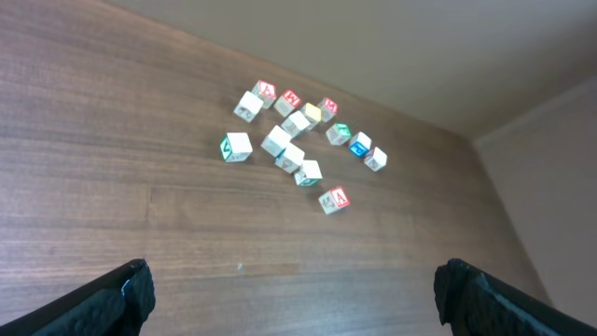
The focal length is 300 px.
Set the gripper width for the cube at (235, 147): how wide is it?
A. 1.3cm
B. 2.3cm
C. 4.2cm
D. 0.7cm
C

